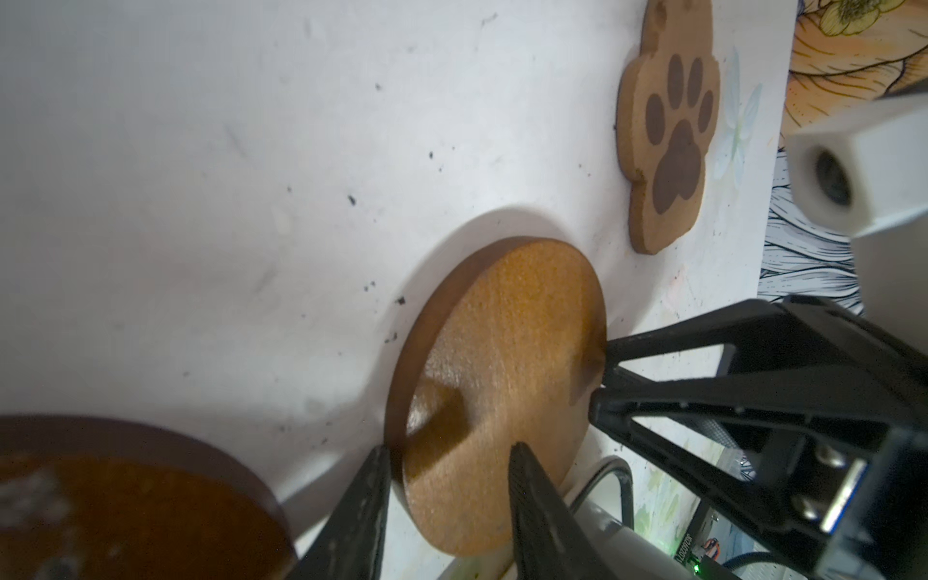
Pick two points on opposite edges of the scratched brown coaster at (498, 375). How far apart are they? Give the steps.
Physical span ≈ 9.9 cm
Opposite edges: (448, 552), (536, 238)
Apparent span = √((536 - 448)² + (552 - 238)²) = 326 px
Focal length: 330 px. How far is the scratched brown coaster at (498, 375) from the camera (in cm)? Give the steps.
Depth = focal length × physical span / apparent span = 330 × 9.9 / 326 = 10.0 cm
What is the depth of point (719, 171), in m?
0.252
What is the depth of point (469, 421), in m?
0.101
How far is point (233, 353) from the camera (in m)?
0.069
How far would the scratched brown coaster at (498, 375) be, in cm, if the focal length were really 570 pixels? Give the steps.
Depth = focal length × physical span / apparent span = 570 × 9.9 / 326 = 17.3 cm
